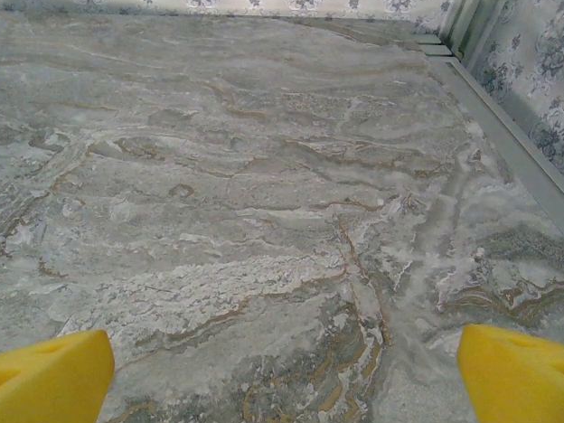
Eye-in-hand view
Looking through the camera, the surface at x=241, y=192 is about 0.220 meters away.
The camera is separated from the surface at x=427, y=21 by 0.431 meters.
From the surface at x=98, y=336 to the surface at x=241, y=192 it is 0.140 meters.
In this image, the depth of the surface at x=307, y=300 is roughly 0.176 meters.
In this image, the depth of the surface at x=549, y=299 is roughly 0.186 meters.
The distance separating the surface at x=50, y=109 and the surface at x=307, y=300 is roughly 0.236 meters.
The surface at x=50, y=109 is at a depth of 0.260 meters.
